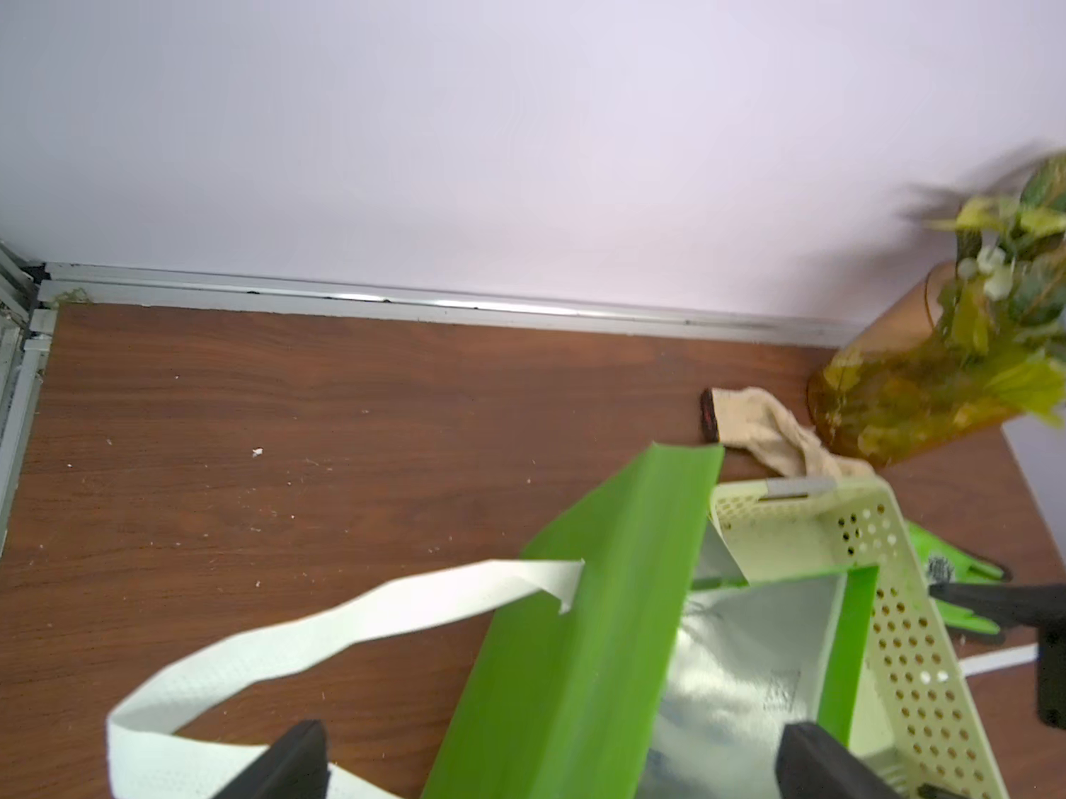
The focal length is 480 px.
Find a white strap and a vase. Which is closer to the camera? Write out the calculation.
White strap: pixel (167, 771), depth ~ 15.4 cm
Vase: pixel (898, 396), depth ~ 51.2 cm
Comparison: 15.4 < 51.2
Closer to the camera: white strap
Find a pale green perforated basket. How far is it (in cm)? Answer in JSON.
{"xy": [795, 526], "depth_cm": 53.2}
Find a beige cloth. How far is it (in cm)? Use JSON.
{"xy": [757, 426], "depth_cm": 54.4}
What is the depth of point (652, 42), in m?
0.339
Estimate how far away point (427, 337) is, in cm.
49.7
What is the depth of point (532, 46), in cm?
33.3
